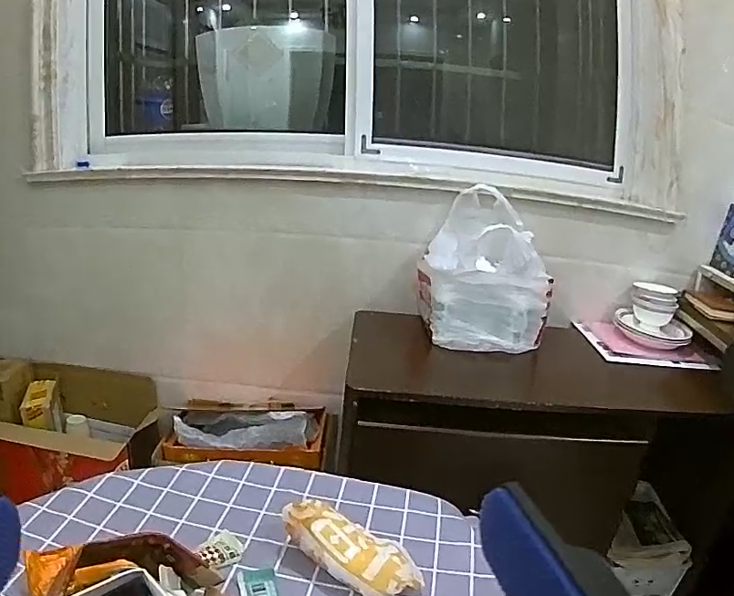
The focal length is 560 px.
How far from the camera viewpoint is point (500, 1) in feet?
3.943

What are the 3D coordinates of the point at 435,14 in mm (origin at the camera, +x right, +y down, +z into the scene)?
(189, -668, 1213)

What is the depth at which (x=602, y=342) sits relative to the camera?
118.4 cm

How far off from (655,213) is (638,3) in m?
0.520

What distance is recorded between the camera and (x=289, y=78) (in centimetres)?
131.3

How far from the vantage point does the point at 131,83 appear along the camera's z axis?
1.311 m

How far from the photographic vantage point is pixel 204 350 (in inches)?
53.23

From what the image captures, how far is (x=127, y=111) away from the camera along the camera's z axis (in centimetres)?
132.8

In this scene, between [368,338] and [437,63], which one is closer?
[368,338]

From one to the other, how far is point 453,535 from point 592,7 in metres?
1.273

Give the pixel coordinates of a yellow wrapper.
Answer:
[353,548]

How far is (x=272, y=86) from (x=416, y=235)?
515 mm

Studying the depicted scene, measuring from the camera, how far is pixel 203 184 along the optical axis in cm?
123.1

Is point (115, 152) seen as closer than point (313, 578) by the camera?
No

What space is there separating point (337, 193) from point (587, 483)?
791 millimetres

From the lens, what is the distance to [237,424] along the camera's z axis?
3.908 feet

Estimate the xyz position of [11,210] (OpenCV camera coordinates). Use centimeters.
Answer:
(-91.4, -24.8, 124.6)

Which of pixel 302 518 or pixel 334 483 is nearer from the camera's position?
pixel 302 518
